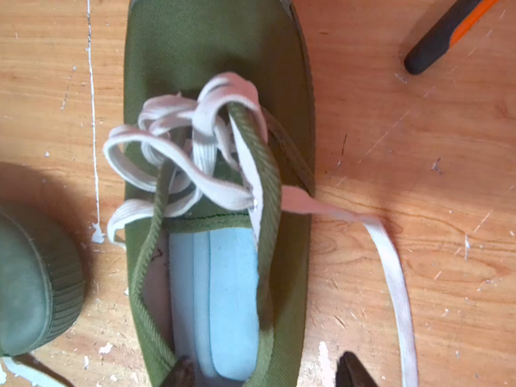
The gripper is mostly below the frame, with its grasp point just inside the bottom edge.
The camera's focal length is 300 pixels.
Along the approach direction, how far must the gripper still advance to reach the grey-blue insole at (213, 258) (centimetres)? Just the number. 7.6
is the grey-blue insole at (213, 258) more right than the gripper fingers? No.
